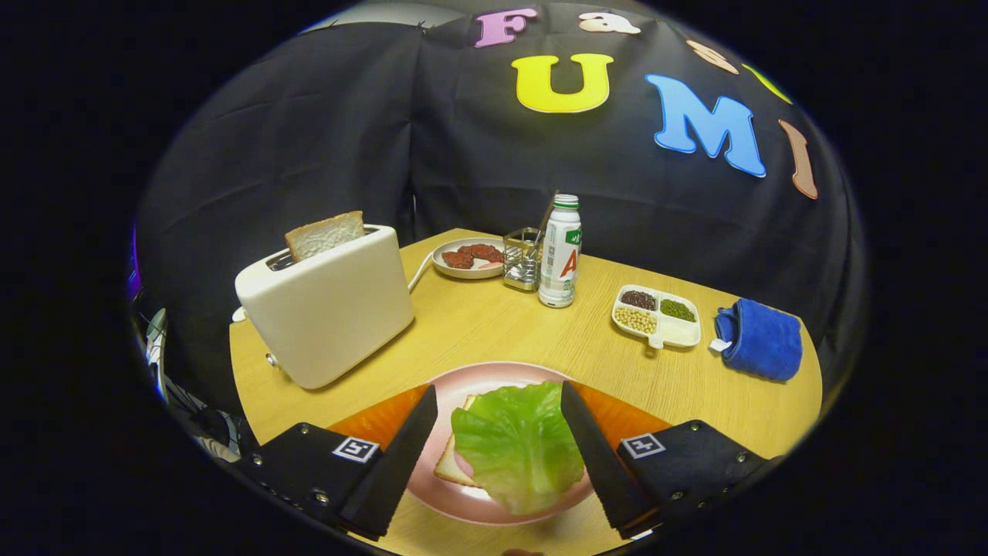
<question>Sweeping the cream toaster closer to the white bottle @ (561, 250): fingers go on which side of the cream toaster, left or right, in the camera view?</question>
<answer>left</answer>
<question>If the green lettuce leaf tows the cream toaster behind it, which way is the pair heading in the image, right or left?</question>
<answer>right</answer>
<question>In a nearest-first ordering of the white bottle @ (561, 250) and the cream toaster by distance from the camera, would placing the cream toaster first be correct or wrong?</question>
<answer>correct</answer>
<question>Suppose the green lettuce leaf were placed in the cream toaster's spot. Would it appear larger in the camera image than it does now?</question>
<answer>no</answer>
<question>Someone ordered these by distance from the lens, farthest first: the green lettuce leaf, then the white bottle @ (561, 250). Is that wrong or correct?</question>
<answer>wrong</answer>
